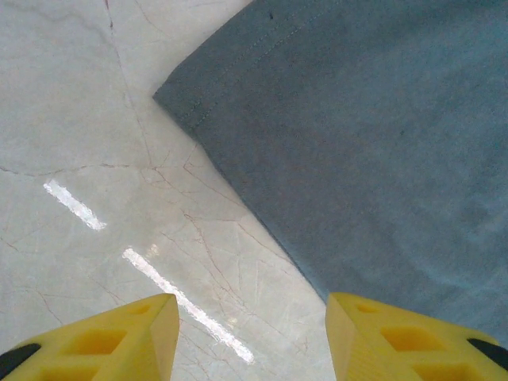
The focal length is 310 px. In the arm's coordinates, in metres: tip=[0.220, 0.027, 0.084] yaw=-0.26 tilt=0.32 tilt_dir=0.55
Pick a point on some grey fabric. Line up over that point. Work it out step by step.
Grey fabric: pixel (365, 159)
Going straight down, the gripper lands at: (220, 231)
Error right in the image ≈ 0.078 m
Error up in the image ≈ 0.035 m
Image right, in the arm's axes = (cos(yaw), sin(yaw)) = (cos(-0.26), sin(-0.26)) = (0.966, -0.257)
Image up, in the arm's axes = (-sin(yaw), cos(yaw)) = (0.257, 0.966)
Move = error right * image right + error up * image up = 0.078 * (0.966, -0.257) + 0.035 * (0.257, 0.966) = (0.084, 0.014) m
New position = tip + move = (0.220, 0.027) + (0.084, 0.014) = (0.304, 0.041) m
Length of the move = sqrt(0.084^2 + 0.014^2) = 0.085 m
Lined up to begin with (within 0.02 m)? 0.085 >= 0.02, so no
